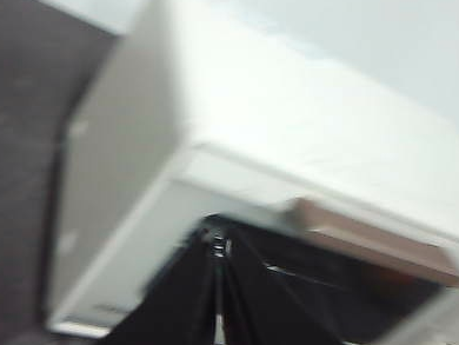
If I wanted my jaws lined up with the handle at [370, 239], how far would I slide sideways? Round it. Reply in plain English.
Seen from the wrist camera, the handle at [370, 239] is offset from the fingertips by 9 cm right.
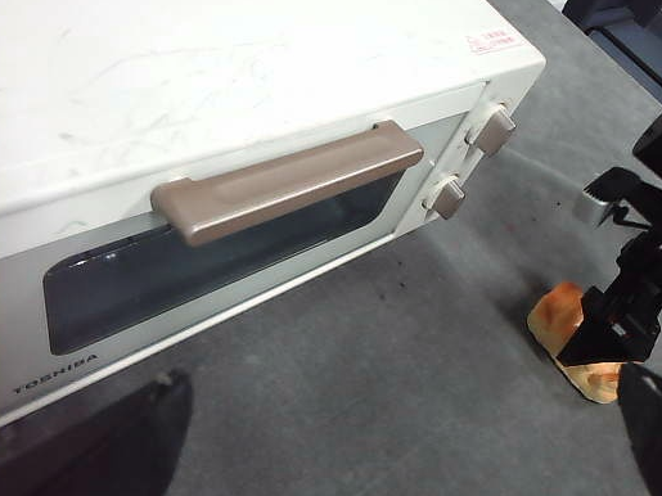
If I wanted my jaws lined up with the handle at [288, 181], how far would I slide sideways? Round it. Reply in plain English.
Seen from the wrist camera, the handle at [288, 181] is offset from the fingertips by 5 cm left.
